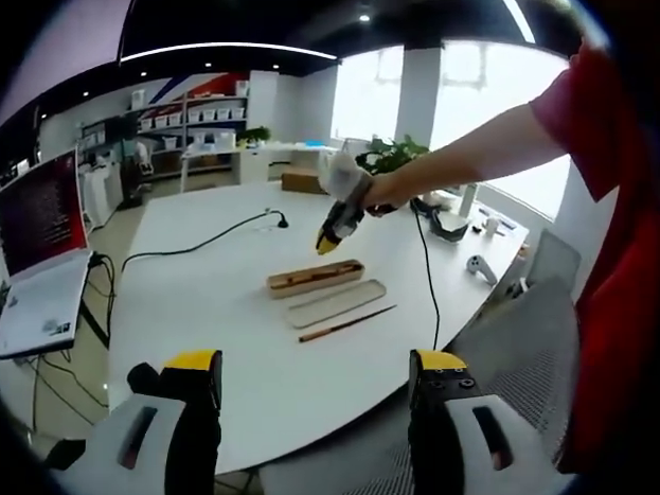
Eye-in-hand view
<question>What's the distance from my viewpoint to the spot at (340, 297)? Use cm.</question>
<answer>47.3 cm</answer>
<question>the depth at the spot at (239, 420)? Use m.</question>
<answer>0.221 m</answer>
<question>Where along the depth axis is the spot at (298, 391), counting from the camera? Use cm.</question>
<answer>27.9 cm</answer>
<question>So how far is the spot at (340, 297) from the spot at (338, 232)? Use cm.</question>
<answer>15.0 cm</answer>
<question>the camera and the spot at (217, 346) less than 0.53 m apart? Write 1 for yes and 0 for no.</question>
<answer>1</answer>
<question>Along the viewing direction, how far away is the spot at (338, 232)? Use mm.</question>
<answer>404 mm</answer>
